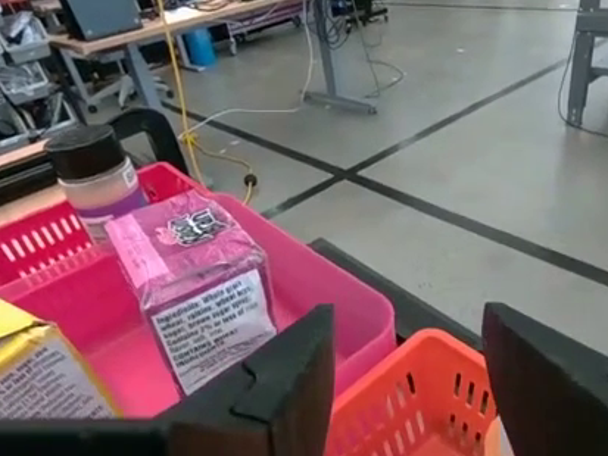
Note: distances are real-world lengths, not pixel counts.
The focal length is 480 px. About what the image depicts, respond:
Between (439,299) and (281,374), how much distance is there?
148.4 centimetres

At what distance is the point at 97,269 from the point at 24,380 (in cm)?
16.2

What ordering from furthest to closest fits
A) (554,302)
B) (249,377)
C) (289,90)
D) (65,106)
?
(289,90) → (65,106) → (554,302) → (249,377)

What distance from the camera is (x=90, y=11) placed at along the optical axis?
1921 millimetres

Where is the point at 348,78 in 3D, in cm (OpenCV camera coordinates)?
(32.8, -107.8, 344.9)

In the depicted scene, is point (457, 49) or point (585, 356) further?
point (457, 49)

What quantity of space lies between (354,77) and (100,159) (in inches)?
133.37

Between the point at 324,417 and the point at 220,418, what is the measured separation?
0.04m

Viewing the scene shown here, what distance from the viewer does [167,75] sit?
12.991 feet

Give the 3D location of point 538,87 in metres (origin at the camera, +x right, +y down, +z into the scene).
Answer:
(1.442, -0.868, 2.791)

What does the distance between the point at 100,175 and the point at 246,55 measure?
15.416ft

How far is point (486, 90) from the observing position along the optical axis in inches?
114.18

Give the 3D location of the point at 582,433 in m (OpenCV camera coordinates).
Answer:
(0.039, 0.029, 0.062)

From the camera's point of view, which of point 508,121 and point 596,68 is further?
point 508,121

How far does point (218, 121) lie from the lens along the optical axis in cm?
333.7

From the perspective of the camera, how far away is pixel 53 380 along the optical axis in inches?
6.19

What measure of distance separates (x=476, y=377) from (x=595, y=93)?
117.75 inches

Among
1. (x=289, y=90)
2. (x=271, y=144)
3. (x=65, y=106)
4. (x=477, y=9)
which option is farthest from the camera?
(x=477, y=9)

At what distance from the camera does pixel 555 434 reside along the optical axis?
0.07 metres

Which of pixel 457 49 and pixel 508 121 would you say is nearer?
pixel 508 121

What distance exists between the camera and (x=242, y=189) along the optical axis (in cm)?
241.5

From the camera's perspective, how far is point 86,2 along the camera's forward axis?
6.232ft

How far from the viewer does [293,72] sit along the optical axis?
3958 millimetres
